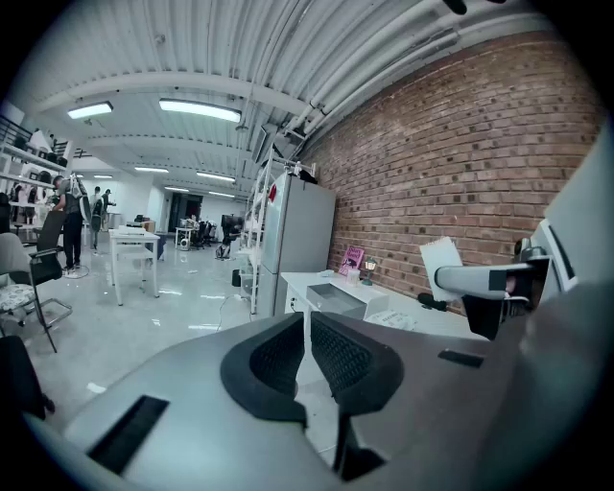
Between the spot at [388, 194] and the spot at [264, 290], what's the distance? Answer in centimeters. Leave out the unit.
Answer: 133.5
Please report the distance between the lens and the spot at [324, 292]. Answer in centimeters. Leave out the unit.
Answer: 65.2
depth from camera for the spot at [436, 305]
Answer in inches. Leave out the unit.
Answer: 22.0
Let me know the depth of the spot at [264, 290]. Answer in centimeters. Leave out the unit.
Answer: 132.2
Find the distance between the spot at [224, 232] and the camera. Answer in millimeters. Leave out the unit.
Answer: 4257
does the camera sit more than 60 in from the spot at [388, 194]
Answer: No.
